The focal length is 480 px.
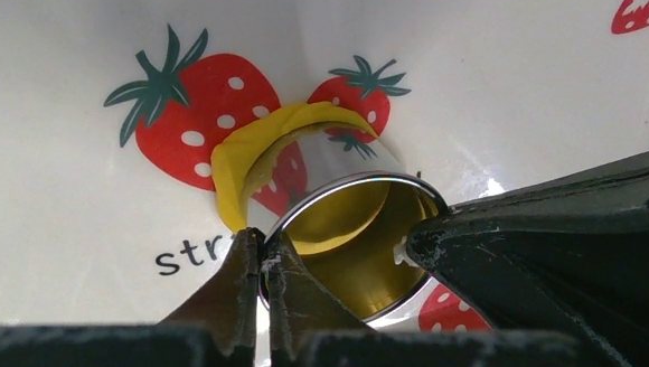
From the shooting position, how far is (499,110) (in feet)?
0.62

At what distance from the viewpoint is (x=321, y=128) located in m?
0.16

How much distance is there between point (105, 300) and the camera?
177 mm

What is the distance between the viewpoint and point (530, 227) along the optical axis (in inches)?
4.57

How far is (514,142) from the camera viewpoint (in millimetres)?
200

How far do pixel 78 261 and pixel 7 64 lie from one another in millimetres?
74

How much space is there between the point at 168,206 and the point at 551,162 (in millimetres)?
158

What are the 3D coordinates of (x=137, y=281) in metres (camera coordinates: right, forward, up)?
(-0.072, 0.177, -0.037)

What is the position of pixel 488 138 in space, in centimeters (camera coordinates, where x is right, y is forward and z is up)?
(6.3, 19.4, 1.8)

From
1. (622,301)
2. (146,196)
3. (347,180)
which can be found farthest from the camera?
(146,196)

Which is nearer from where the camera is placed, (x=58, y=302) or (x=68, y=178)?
(x=68, y=178)

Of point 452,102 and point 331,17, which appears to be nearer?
point 331,17

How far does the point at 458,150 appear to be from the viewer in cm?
19.2

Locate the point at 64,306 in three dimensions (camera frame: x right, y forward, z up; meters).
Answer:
(-0.099, 0.172, -0.046)

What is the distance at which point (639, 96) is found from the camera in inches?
8.13

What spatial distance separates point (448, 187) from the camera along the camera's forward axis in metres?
0.20

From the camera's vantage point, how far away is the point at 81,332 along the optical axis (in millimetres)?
33

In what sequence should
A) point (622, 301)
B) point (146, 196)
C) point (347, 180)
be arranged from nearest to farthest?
point (622, 301), point (347, 180), point (146, 196)

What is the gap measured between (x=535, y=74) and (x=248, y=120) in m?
0.11

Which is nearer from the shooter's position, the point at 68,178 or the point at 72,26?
the point at 72,26

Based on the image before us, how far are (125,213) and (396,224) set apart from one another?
9.3cm

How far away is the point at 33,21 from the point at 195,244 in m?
0.09

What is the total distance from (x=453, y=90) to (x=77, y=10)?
124 mm
